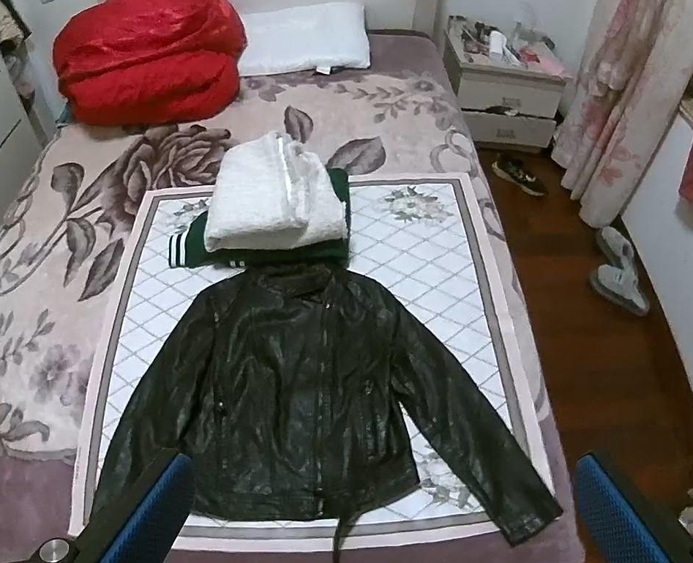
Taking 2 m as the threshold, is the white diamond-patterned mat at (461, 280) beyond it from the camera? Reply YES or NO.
NO.
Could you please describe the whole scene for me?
This is a bedroom seen from above the foot of a bed, with a black jacket spread out on a pale mat and folded white and green items stacked behind it. A red bundle and a white pillow lie at the head of the bed. To the right are a cluttered nightstand, floral curtains and some footwear on the floor.
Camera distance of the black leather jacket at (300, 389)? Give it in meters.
0.9
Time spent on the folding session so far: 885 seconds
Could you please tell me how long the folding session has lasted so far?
The folding session has lasted 885 seconds so far.
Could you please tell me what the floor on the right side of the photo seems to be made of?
The floor seems to be made of dark reddish-brown wood or a wood-look material.
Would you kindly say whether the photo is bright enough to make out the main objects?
Yes, the photo is bright enough to make out the main objects clearly, though fine detail is a little soft.
